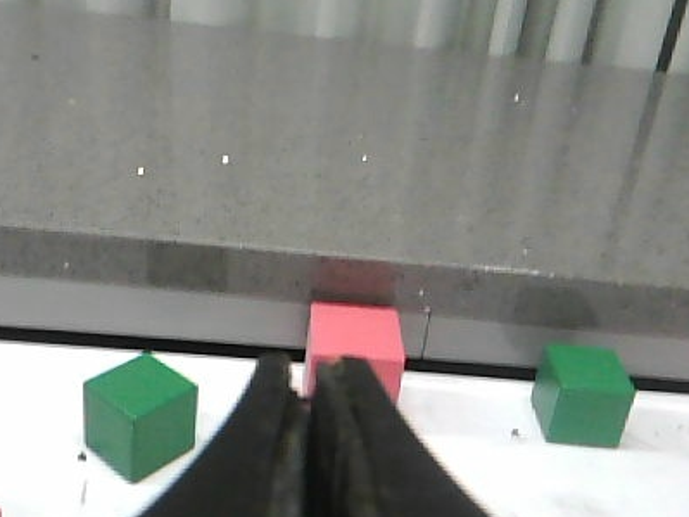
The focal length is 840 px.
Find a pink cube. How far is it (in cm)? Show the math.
Position in the image: (349, 331)
Edge pixels: (306, 347), (404, 354)
Size in pixels = √((404 − 306)² + (354 − 347)²) = 98 px
Actual size ≈ 6.2 cm
Depth = focal length × actual size / size in pixels = 840 × 6.2 / 98 = 53.1 cm
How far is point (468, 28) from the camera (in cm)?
117.4
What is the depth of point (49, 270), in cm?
58.1
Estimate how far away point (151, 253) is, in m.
0.574
